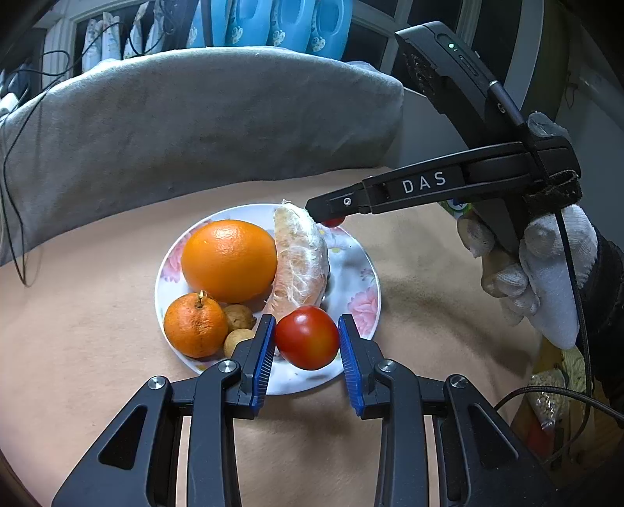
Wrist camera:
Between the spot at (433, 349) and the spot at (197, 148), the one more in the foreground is the spot at (433, 349).
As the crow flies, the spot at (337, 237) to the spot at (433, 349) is 139 millimeters.
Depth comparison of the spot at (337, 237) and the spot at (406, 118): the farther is the spot at (406, 118).
